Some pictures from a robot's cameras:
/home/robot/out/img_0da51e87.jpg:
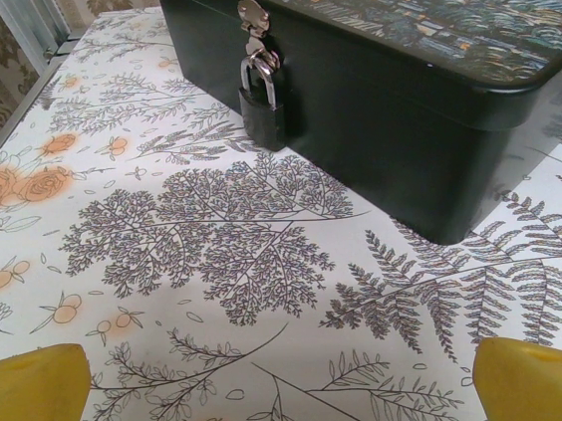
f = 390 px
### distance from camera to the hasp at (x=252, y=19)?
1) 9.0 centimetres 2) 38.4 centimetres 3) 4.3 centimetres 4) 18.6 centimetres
4) 18.6 centimetres

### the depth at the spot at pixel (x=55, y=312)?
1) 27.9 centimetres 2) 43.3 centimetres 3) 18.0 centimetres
3) 18.0 centimetres

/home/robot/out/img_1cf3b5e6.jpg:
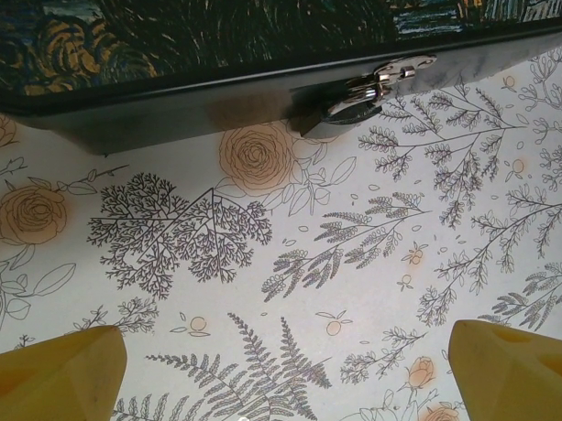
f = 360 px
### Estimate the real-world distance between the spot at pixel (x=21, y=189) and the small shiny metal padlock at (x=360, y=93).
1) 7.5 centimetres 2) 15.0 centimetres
2) 15.0 centimetres

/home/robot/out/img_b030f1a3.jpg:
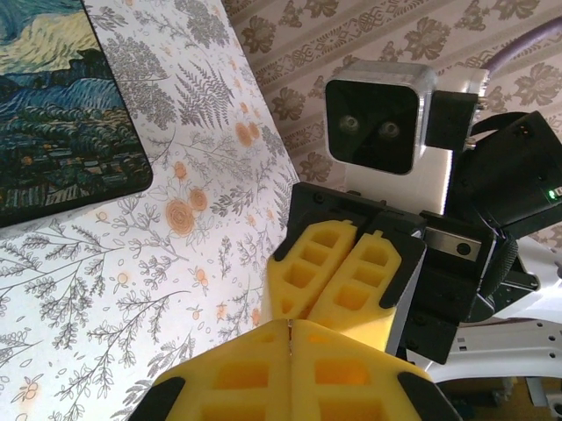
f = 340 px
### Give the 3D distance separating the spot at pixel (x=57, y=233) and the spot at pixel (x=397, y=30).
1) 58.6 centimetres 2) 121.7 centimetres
1) 58.6 centimetres

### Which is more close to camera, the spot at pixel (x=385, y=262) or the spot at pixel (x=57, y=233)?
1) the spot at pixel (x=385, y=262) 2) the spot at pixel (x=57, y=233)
1) the spot at pixel (x=385, y=262)

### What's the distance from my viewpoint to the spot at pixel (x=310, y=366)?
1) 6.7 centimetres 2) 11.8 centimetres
1) 6.7 centimetres

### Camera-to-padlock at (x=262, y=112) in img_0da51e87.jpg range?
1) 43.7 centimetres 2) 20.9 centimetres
2) 20.9 centimetres

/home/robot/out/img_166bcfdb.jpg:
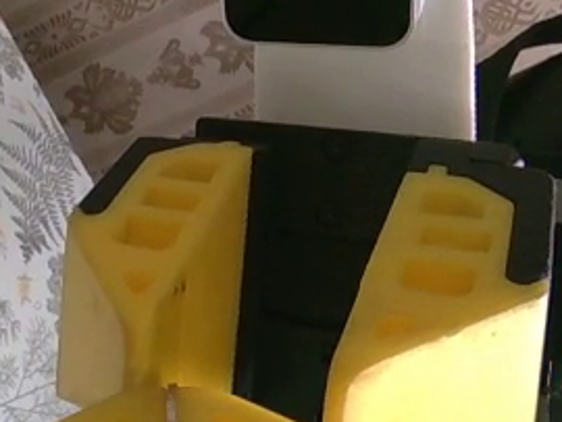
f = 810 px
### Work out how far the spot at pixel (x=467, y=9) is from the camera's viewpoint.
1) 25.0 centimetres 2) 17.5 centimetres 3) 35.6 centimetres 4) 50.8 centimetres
2) 17.5 centimetres

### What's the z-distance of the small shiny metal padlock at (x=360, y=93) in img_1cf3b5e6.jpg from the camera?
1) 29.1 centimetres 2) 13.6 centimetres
2) 13.6 centimetres

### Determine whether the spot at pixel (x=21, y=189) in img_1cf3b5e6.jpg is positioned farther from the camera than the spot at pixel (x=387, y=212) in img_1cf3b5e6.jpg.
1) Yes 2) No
2) No

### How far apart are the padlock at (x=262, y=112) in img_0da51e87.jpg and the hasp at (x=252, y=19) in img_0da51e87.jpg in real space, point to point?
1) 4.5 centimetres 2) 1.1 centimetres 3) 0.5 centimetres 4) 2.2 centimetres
1) 4.5 centimetres

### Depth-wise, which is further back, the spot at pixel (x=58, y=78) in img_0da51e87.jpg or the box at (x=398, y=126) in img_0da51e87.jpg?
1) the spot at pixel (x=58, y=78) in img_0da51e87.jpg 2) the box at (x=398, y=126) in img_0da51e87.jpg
1) the spot at pixel (x=58, y=78) in img_0da51e87.jpg

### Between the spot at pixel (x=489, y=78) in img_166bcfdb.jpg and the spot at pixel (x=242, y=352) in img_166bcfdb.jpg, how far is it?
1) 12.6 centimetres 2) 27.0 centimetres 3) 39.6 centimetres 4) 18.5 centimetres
1) 12.6 centimetres

